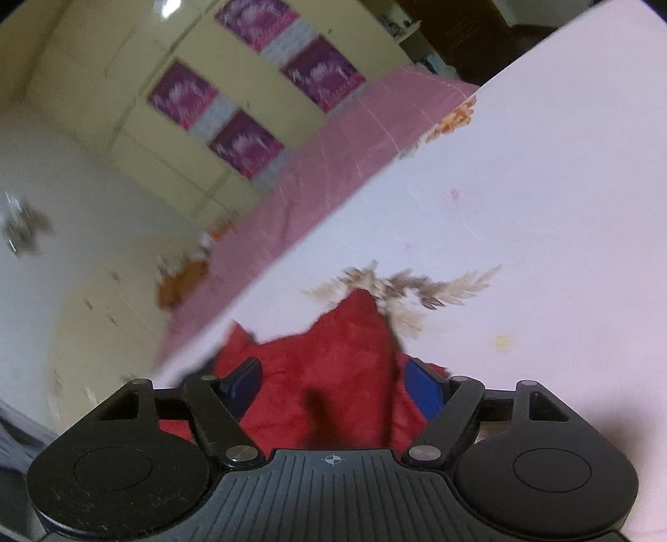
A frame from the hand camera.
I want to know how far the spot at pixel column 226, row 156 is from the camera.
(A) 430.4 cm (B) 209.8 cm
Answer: (B) 209.8 cm
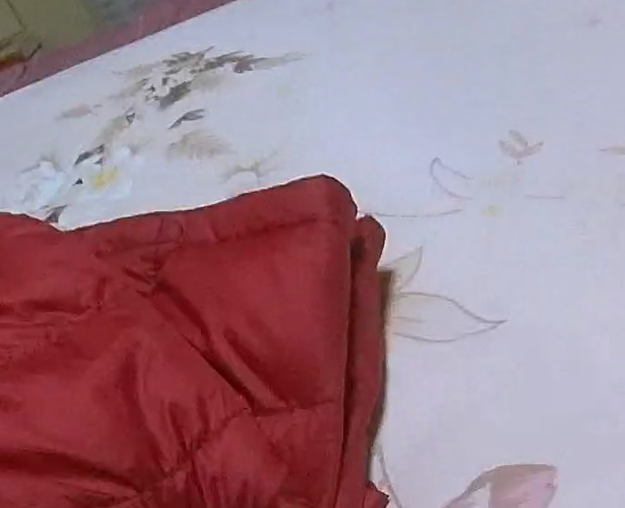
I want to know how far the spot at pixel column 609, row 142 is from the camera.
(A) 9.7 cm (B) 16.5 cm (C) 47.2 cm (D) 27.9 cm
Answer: (D) 27.9 cm
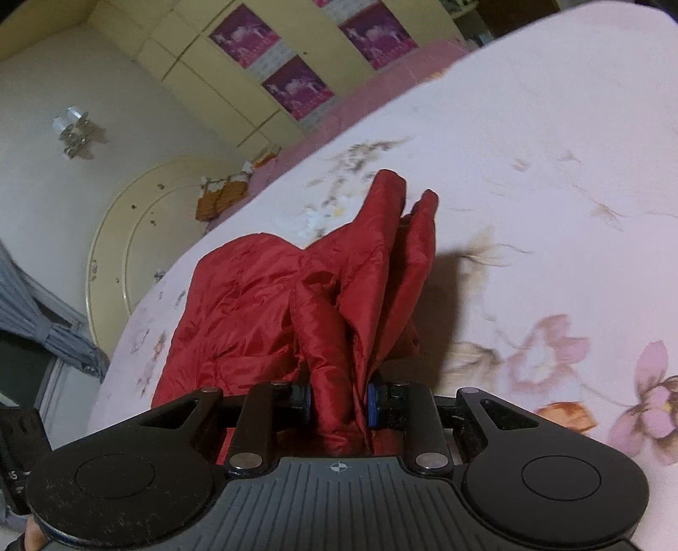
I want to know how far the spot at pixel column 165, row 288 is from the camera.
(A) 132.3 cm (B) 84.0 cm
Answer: (B) 84.0 cm
